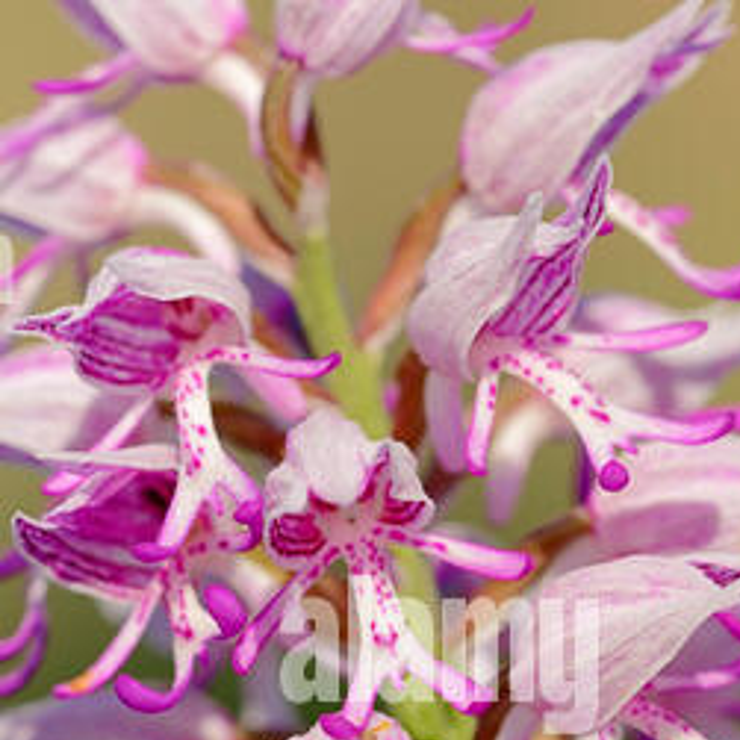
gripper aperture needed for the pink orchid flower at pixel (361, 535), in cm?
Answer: 1.7 centimeters
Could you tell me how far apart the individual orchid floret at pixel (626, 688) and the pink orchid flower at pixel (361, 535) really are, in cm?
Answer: 1.9 centimeters
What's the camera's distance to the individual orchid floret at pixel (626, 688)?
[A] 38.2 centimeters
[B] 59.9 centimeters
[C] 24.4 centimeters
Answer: C
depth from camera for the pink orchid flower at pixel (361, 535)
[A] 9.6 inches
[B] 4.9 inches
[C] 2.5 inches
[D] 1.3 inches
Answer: A
